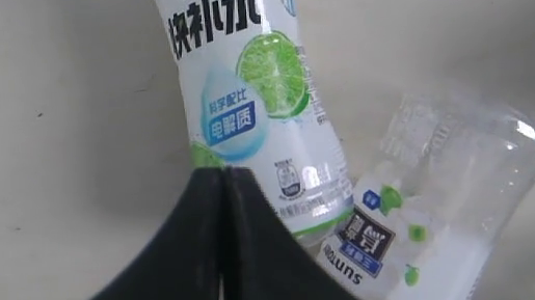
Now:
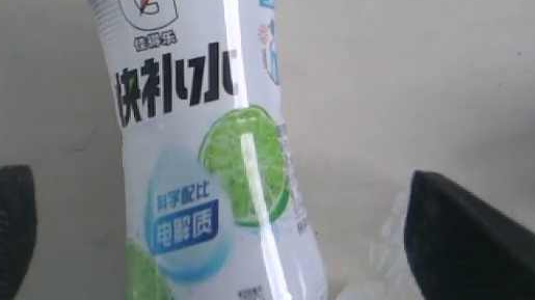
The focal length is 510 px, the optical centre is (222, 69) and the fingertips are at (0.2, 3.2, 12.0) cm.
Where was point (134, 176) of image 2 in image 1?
[190, 93]
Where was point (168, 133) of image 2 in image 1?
[212, 57]
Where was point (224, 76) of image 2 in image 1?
[250, 10]
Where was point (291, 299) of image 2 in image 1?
[315, 167]
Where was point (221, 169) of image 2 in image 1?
[254, 79]
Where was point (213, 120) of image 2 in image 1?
[245, 43]
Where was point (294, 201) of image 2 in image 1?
[313, 102]
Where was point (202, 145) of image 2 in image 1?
[238, 63]
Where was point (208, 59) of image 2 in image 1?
out of view
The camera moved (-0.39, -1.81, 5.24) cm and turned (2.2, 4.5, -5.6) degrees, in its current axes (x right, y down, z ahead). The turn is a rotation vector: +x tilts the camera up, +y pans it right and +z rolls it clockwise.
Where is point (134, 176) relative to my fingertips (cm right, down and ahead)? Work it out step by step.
Match in image 1: (190, 93)
Lens distortion: small
Corrected for the turn = (190, 93) rotated by (-2.2, -4.5, 5.6) degrees = (146, 108)
Parallax in y = 108 - 176 = -68 px
Pixels from centre = 108 - 69 = 39 px
Depth = (focal length * move down - pixels from centre * move ahead) / parallax = (510 * (-1.81) - 39 * 5.24) / (-68) = (-923.1 - 204.36) / (-68) = -1127.46 / (-68) = 16.6 cm
Right of the camera = (x - centre x) * depth / focal length = (134 - 222) * 16.6 / 510 = -2.9 cm
Down from the camera = (y - centre y) * depth / focal length = (176 - 69) * 16.6 / 510 = 3.5 cm
Offset = (right, down, depth) - fingertips = (-2.9, 3.5, 16.6) - (0.2, 3.2, 12.0) = (-3.1, 0.3, 4.6) cm
Is that point where the fingertips would close? no
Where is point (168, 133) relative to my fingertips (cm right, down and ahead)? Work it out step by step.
Match in image 1: (212, 57)
Lens distortion: small
Corrected for the turn = (212, 57) rotated by (-2.2, -4.5, 5.6) degrees = (172, 74)
Parallax in y = 74 - 133 = -59 px
Pixels from centre = 74 - 69 = 5 px
Depth = (focal length * move down - pixels from centre * move ahead) / parallax = (510 * (-1.81) - 5 * 5.24) / (-59) = (-923.1 - 26.2) / (-59) = -949.3 / (-59) = 16.1 cm
Right of the camera = (x - centre x) * depth / focal length = (168 - 222) * 16.1 / 510 = -1.7 cm
Down from the camera = (y - centre y) * depth / focal length = (133 - 69) * 16.1 / 510 = 2.0 cm
Offset = (right, down, depth) - fingertips = (-1.7, 2.0, 16.1) - (0.2, 3.2, 12.0) = (-1.9, -1.2, 4.1) cm
Is that point where the fingertips would close? no
